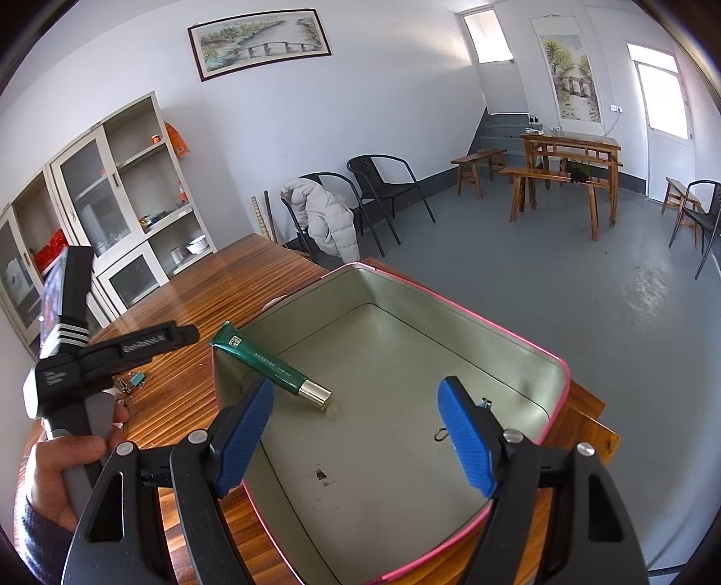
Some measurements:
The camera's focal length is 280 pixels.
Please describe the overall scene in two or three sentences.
The photo shows a room with white walls, a grey floor, and several wooden and black pieces of seating. In the foreground, a shallow bin with a pink rim rests on a striped wooden table, and a person's hand holds a device at the left. Cabinets stand along the left wall, and landscape pictures hang on the walls.
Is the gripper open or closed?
The gripper is open.
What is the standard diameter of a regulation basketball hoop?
A regulation basketball hoop has an inside diameter of 18 inches, or about 46 centimetres.
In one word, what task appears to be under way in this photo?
Grasping
distance the green tube at pixel [271, 365] and the point at [258, 502]
Approximately 12.4 centimetres.
